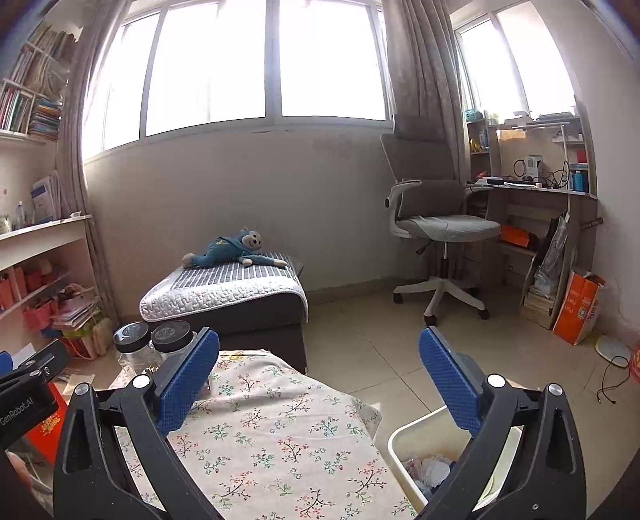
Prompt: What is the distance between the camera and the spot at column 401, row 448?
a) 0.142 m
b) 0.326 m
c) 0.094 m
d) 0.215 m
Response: b)

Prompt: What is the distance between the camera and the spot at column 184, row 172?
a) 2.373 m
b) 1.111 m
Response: b)

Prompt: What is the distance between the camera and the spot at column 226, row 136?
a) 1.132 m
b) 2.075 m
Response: a)

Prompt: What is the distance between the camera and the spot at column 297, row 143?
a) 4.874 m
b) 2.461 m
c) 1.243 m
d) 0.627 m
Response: c)

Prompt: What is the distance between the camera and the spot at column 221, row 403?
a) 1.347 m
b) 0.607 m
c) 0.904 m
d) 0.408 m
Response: d)

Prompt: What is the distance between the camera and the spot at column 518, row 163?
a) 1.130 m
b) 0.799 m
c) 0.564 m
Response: a)

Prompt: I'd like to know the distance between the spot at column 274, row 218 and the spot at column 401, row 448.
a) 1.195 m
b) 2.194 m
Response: a)

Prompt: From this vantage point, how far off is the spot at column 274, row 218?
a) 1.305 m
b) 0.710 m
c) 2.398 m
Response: a)

